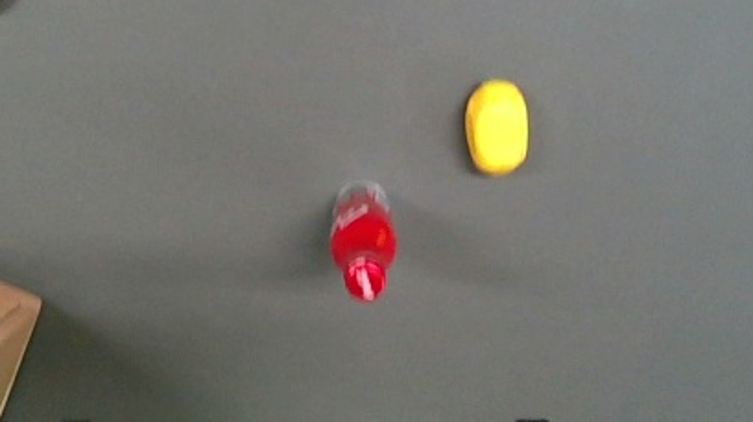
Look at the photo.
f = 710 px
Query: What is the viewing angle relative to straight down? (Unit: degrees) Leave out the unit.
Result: 16
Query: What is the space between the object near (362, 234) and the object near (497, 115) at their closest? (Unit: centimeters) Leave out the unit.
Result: 8
